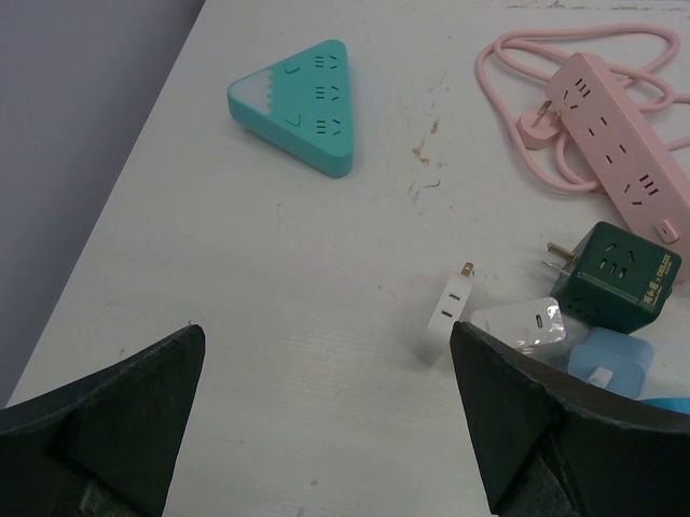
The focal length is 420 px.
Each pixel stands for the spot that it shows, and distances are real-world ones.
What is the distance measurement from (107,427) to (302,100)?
35.6 cm

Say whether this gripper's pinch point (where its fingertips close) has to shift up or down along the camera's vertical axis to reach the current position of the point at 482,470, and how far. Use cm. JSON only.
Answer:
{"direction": "down", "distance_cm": 3.5}

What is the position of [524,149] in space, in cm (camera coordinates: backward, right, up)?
(-37.9, 15.6, 10.2)

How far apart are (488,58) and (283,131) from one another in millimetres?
235

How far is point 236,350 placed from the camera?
13.38 inches

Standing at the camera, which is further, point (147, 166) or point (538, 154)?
point (147, 166)

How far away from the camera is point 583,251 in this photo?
0.939ft

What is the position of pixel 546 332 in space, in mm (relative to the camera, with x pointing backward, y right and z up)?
(-254, 118, -43)

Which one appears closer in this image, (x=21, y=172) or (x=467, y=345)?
(x=467, y=345)

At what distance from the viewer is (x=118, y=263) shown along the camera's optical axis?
0.386m

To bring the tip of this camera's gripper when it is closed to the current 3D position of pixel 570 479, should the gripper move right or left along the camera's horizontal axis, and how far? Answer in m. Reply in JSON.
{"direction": "right", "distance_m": 0.046}

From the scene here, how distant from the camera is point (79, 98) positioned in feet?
1.354

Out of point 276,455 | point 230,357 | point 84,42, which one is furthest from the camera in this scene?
point 84,42

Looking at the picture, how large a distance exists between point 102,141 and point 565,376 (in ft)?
1.628

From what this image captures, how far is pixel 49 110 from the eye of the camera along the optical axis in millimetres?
384

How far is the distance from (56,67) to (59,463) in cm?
44.0

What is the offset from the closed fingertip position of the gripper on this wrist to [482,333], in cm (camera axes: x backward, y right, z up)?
(1.8, 4.9, 0.2)

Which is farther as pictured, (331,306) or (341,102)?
(341,102)

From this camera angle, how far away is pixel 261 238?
38.0 cm

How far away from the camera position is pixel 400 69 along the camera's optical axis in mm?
446

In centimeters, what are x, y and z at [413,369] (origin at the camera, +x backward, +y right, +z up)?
(-31.9, 4.7, -8.2)

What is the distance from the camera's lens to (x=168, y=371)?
0.385ft

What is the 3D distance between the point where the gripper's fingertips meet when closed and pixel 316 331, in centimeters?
19.5

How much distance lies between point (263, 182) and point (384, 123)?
0.438 ft

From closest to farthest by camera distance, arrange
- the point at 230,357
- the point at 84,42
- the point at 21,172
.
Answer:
the point at 230,357
the point at 21,172
the point at 84,42

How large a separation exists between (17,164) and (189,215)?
0.148m

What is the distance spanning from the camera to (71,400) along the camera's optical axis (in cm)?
8.4
